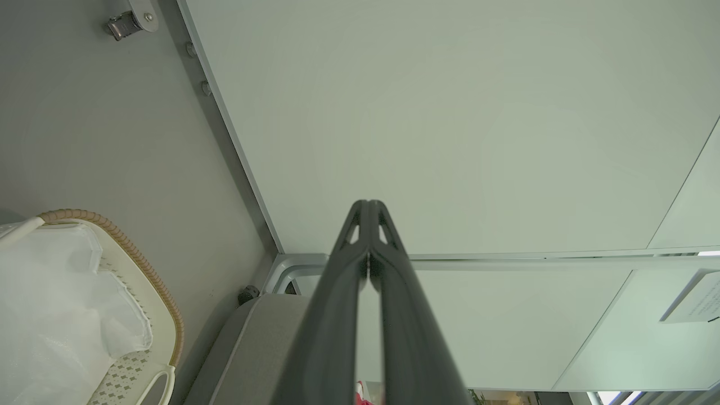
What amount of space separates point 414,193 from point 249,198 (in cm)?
52.6

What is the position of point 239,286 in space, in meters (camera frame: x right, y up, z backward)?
(-0.366, -0.280, -0.820)

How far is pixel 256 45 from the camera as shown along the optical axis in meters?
0.568

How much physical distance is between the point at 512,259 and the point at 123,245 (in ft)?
3.066

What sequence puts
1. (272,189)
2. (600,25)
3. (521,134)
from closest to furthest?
1. (600,25)
2. (521,134)
3. (272,189)

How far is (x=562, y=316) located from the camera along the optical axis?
0.965m

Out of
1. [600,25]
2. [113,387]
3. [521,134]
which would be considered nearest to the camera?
[113,387]

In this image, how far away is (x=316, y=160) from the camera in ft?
2.350

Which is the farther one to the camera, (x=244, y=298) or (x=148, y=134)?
(x=244, y=298)

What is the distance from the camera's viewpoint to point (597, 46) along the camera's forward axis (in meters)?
0.489

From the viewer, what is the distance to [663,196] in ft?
2.145

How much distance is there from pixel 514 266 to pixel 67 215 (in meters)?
0.994

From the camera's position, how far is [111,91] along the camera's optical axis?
462 mm

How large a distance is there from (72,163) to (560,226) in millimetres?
1062

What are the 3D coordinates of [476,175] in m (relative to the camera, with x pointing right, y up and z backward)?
(0.288, 0.043, -0.687)

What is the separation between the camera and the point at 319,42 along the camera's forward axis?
553 mm

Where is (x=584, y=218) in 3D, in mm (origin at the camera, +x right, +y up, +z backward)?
(595, -68, -721)

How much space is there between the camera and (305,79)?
1.963ft

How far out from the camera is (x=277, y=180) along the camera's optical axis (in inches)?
30.19

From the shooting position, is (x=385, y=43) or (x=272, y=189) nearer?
(x=385, y=43)

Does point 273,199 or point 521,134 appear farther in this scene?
point 273,199

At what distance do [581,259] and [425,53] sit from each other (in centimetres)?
76.3

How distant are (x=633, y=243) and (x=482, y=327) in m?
0.571
